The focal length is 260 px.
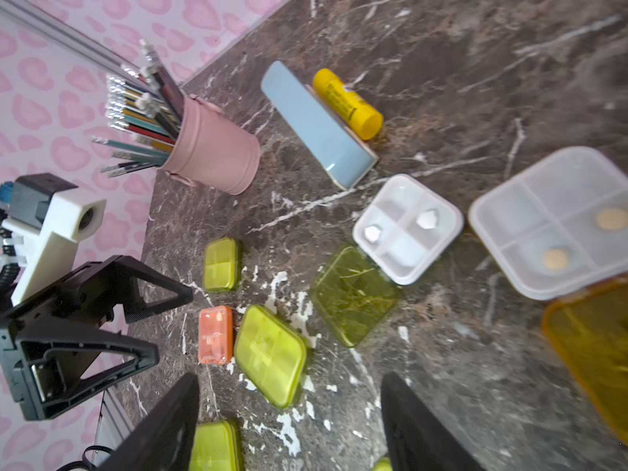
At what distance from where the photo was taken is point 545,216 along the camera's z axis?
169mm

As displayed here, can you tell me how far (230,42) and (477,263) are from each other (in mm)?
560

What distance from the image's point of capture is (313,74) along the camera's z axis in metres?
0.336

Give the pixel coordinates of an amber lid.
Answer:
[615, 359]

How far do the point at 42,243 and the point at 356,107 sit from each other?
0.273 metres

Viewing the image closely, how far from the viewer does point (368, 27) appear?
293mm

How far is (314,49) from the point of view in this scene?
0.340 metres

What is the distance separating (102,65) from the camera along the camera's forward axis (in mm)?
576

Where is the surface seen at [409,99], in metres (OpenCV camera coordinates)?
(0.086, -0.115, 0.251)

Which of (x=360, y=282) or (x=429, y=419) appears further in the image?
(x=360, y=282)

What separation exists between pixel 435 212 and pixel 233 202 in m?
0.291

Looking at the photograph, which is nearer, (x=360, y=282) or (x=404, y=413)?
(x=404, y=413)

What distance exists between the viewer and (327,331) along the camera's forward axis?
0.858 ft

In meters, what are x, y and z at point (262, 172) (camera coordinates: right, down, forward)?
(-0.074, -0.082, 0.367)

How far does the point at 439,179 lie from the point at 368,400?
0.593 ft

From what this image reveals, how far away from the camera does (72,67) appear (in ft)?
1.790

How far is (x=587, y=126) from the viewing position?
0.180 metres

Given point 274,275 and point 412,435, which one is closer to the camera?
point 412,435
